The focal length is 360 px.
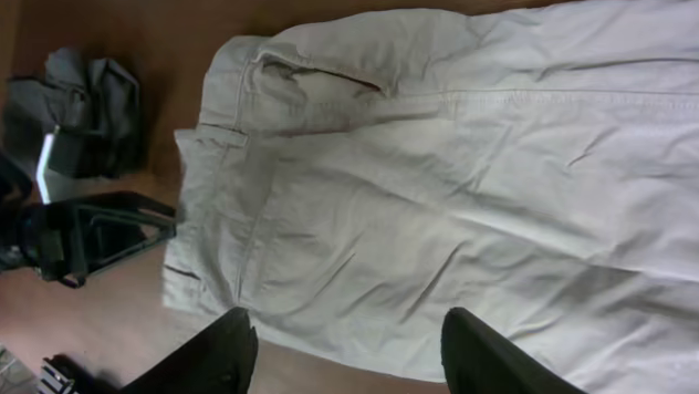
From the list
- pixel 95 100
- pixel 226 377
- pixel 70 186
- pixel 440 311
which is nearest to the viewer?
pixel 226 377

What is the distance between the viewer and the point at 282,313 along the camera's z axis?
354 mm

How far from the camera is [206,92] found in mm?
408

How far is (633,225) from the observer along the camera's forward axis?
0.235m

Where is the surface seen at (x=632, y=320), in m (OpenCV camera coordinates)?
(0.183, 0.080, 0.232)

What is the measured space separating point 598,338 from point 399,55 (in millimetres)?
266

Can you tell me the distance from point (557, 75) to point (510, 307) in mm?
174

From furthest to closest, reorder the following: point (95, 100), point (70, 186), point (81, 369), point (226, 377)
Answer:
point (81, 369) → point (95, 100) → point (70, 186) → point (226, 377)

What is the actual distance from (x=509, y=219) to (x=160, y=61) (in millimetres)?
488

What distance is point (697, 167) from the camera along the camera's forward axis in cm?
22.2

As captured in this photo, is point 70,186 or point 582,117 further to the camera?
point 70,186

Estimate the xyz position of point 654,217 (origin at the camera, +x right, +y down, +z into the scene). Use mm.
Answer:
(196, 13, 230)

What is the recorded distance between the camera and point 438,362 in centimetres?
28.7

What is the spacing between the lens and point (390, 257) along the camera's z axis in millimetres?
313

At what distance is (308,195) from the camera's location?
353 mm

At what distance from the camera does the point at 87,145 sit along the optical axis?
327 millimetres

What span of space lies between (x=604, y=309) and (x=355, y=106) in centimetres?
24.9

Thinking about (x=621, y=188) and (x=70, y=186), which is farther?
(x=70, y=186)

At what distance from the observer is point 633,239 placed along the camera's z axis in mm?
235

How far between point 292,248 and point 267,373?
13.5cm

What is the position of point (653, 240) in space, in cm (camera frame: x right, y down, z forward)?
(19.5, 2.8, 23.0)

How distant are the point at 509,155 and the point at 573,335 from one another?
134 millimetres

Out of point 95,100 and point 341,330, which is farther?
point 95,100
